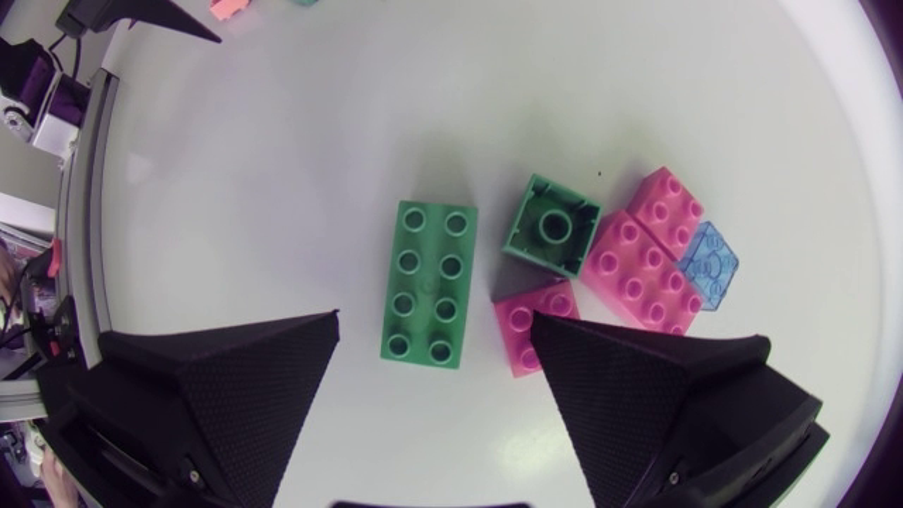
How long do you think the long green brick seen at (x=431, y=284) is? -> 6.3 centimetres.
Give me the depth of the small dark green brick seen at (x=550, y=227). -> 12.3 centimetres.
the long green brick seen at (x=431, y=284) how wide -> 3.1 centimetres.
